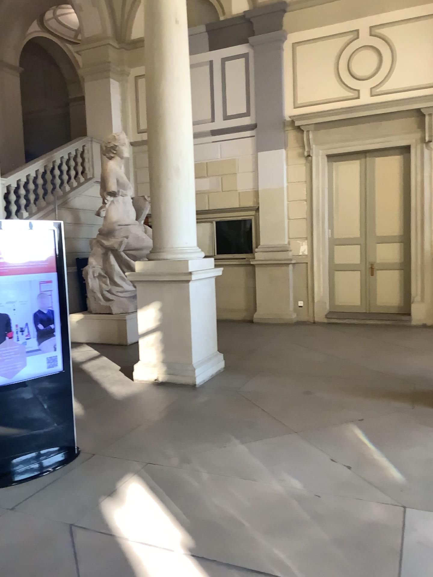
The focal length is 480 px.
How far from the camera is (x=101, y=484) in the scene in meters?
3.19

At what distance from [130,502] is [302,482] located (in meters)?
1.10

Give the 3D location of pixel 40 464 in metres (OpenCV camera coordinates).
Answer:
(-1.22, 1.28, 3.35)

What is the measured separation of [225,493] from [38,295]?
76.4 inches

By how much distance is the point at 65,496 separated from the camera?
3.06 m

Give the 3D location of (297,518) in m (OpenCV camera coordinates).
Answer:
(0.47, 1.35, 2.72)

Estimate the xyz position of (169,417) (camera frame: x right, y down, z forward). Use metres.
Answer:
(-0.43, 1.25, 4.43)

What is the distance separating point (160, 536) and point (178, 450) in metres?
1.07

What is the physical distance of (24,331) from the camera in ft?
11.6

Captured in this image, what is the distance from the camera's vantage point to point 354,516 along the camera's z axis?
2.72 m

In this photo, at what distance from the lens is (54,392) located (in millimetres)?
3588

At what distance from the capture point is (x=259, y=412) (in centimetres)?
449

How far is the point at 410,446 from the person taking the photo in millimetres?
3625

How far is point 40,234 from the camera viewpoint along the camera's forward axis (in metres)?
3.54

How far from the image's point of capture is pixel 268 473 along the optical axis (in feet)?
10.7
